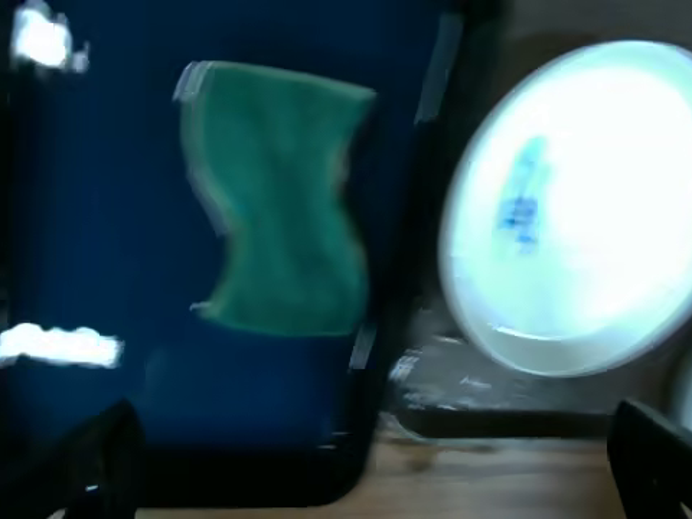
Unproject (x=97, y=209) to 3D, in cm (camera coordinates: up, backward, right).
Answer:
(2.2, -21.1, -10.8)

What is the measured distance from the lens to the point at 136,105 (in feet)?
0.657

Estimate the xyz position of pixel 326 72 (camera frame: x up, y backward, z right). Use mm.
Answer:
(83, -209, -8)

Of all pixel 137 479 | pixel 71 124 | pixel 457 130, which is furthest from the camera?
pixel 457 130

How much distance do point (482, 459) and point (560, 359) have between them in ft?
0.299

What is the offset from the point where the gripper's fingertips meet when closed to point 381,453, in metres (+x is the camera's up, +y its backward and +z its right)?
(-0.090, -0.203, 0.017)

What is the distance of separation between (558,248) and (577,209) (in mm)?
24

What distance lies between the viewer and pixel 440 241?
243 mm

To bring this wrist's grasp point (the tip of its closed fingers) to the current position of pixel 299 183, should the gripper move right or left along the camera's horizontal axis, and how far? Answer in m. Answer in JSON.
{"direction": "left", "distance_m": 0.025}

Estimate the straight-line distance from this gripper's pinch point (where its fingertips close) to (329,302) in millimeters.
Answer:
126

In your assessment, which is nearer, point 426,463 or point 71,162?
point 71,162

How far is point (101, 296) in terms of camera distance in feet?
0.737

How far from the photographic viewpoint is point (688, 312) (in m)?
0.305

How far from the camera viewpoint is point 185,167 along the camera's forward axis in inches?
8.36

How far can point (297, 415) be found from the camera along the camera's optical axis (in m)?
0.268

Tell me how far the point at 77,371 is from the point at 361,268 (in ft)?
0.483

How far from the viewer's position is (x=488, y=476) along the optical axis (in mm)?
321

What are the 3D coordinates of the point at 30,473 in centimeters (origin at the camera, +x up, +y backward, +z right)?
(-3.2, -7.3, -4.7)

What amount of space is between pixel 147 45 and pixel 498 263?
7.83 inches

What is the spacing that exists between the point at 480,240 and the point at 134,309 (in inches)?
7.03

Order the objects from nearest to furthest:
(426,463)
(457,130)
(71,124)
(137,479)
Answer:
(137,479) → (71,124) → (457,130) → (426,463)

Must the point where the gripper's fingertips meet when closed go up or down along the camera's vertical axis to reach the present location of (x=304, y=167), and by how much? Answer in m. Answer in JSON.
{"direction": "up", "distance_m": 0.072}

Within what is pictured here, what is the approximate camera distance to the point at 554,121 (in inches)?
9.28

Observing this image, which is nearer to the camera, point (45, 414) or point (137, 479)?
point (137, 479)

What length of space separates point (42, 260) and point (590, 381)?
0.327 meters

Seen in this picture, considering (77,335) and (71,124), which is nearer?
(71,124)

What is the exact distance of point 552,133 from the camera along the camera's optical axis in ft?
0.781
